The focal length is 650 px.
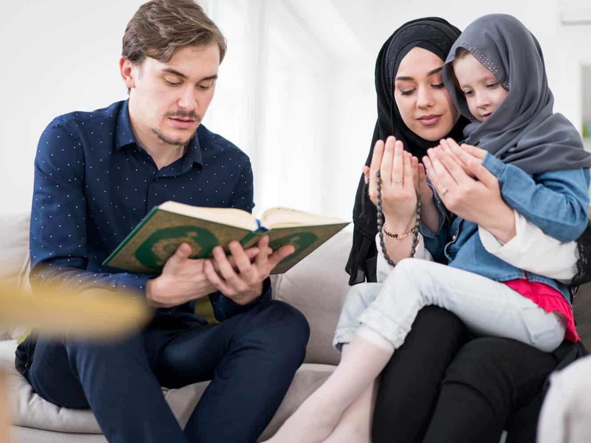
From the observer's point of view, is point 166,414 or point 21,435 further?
point 21,435

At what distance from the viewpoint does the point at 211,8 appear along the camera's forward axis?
326 centimetres

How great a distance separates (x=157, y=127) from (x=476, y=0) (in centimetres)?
369

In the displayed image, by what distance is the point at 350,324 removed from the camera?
1.37 m

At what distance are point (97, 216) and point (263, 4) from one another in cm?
260

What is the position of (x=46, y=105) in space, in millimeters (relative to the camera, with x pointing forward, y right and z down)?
(2678, -1023, -478)

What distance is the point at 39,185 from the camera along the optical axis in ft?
4.82

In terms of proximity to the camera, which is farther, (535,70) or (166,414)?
(535,70)

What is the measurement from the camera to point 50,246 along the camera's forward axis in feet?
4.61

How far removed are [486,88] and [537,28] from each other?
328cm

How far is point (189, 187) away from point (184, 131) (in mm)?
151

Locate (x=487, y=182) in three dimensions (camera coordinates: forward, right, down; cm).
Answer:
(131, 39, -8)

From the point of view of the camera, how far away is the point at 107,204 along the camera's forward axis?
60.5 inches

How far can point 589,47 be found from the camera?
4.41 m

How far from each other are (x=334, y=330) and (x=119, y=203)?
0.71 meters

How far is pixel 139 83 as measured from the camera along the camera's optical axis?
1.58 metres

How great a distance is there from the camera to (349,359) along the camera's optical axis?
1.21 meters

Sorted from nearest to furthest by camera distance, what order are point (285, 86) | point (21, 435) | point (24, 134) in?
1. point (21, 435)
2. point (24, 134)
3. point (285, 86)

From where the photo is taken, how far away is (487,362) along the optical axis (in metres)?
1.14

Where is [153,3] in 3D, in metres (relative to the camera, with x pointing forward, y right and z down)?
(1.59, -0.35, -0.53)

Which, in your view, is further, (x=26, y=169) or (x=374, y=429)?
(x=26, y=169)

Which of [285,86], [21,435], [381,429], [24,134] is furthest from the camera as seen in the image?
[285,86]

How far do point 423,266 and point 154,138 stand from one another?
0.75m
